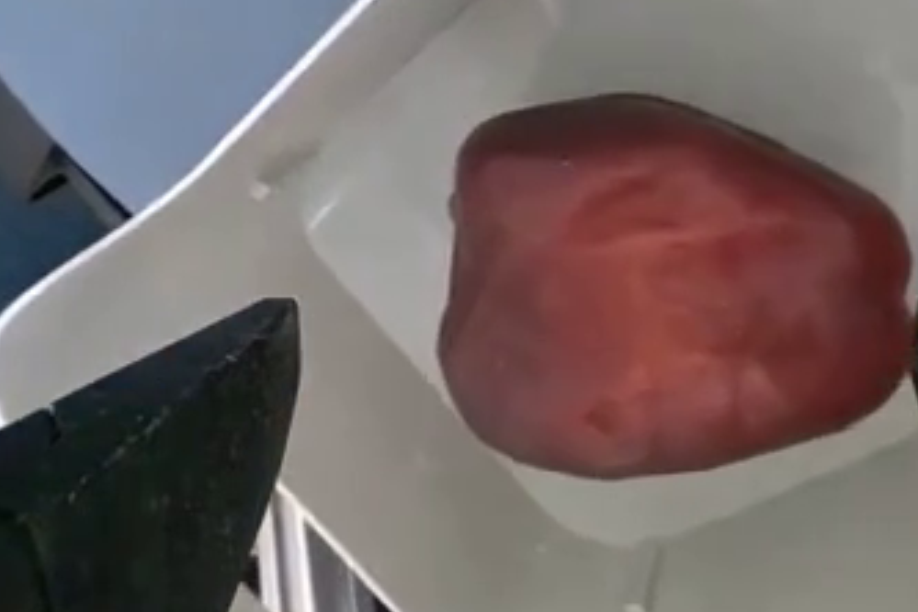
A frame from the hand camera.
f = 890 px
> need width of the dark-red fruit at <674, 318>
6.9cm
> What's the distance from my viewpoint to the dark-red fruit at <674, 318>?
12.2cm
